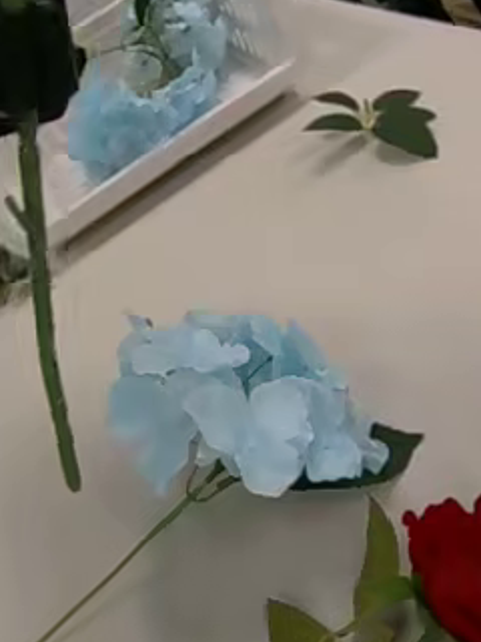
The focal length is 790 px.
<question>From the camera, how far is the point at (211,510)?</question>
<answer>~48.2 centimeters.</answer>
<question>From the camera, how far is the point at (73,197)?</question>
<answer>~91.6 centimeters.</answer>
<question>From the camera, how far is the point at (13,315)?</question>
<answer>~80.0 centimeters.</answer>
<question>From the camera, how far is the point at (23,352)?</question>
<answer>~73.8 centimeters.</answer>
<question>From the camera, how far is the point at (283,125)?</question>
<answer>~82.5 centimeters.</answer>
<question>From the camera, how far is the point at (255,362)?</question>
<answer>~44.7 centimeters.</answer>
